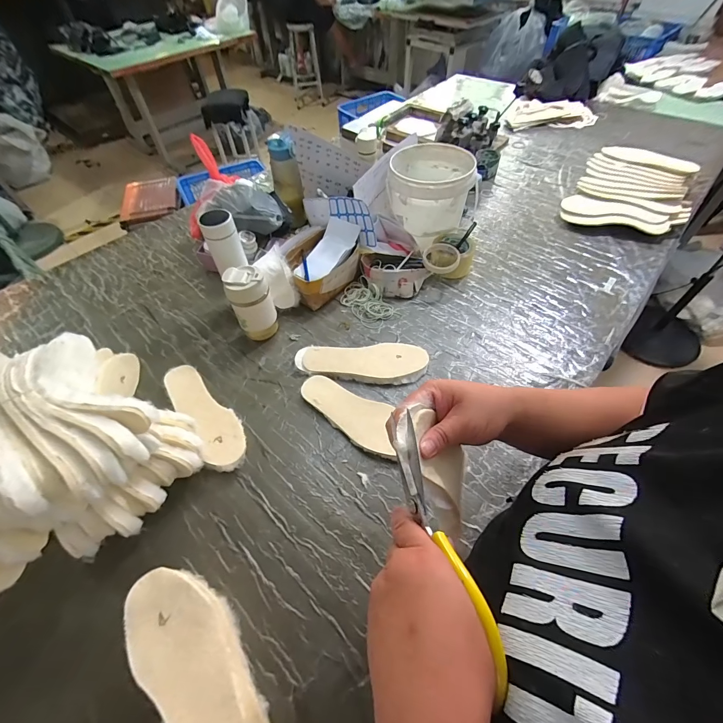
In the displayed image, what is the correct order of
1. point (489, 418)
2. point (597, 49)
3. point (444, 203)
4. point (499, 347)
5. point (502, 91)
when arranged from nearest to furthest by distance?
point (489, 418) → point (499, 347) → point (444, 203) → point (597, 49) → point (502, 91)

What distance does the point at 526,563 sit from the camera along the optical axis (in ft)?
0.786

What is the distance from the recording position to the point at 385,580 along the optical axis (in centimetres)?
23.0

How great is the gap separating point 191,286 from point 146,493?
0.554 m

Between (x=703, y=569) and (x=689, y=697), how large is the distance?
5.3cm

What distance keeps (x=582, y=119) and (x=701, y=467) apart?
162.3cm

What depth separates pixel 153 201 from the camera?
1.507 meters

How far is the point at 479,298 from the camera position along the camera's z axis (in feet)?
2.675

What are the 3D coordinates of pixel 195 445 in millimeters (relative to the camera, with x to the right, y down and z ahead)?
(-263, 133, 541)

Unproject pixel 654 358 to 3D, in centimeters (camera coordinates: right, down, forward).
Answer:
(134.0, -1.6, 156.5)

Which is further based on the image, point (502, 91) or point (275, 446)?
point (502, 91)

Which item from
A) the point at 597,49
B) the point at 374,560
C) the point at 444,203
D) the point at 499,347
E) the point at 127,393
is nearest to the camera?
the point at 374,560

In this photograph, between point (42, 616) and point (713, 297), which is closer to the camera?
point (42, 616)

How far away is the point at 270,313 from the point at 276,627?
54.2 centimetres

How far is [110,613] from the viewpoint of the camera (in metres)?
0.472

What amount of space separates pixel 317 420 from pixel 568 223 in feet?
2.909

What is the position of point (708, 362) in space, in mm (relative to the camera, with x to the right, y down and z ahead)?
(1569, 4, 1546)

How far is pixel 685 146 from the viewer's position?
1.229 meters

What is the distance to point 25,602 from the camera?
0.466 m

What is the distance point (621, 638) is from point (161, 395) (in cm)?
74.7

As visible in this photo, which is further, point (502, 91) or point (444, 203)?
point (502, 91)

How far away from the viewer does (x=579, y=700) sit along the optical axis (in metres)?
0.165

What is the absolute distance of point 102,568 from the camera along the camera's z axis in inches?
19.45
